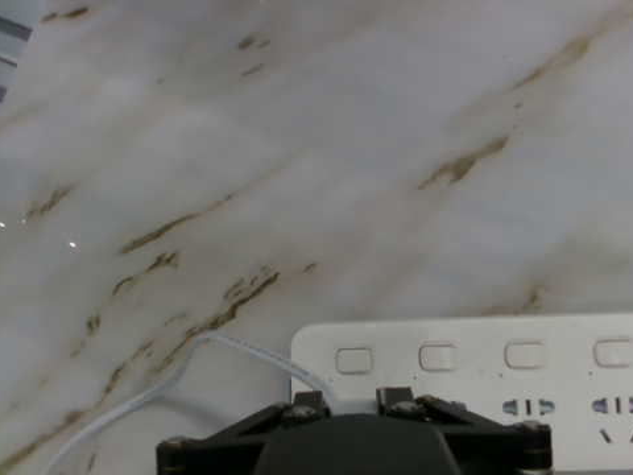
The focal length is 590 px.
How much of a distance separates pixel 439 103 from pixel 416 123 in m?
0.017

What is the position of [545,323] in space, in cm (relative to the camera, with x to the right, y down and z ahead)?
(11.9, 4.5, 30.3)

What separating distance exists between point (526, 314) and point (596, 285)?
0.040 m

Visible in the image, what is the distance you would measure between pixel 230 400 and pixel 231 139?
14.9cm

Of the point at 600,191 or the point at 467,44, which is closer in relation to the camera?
the point at 600,191

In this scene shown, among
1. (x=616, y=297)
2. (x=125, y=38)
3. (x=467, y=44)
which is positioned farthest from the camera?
(x=125, y=38)

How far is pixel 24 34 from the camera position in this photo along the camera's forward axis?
14.99 inches

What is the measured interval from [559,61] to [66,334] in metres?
0.321

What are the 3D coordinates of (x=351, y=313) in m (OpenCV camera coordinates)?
(0.019, 0.042, 0.331)

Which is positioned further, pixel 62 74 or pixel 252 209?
pixel 62 74

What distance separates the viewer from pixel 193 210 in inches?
13.86

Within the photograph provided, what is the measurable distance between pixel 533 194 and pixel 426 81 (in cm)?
8.8

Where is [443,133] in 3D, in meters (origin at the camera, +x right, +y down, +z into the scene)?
(0.072, -0.059, 0.333)

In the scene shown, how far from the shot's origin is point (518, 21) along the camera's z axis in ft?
1.093

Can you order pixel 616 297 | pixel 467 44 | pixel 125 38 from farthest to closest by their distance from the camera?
pixel 125 38, pixel 467 44, pixel 616 297

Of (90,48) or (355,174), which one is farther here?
(90,48)

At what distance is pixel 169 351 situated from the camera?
345mm

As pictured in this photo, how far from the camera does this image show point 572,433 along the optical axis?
0.285 meters

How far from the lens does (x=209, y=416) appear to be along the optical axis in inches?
13.30

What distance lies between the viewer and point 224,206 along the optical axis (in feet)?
1.146

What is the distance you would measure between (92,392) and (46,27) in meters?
0.221

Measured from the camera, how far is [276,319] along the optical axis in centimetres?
33.8

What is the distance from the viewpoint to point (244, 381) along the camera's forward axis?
336mm
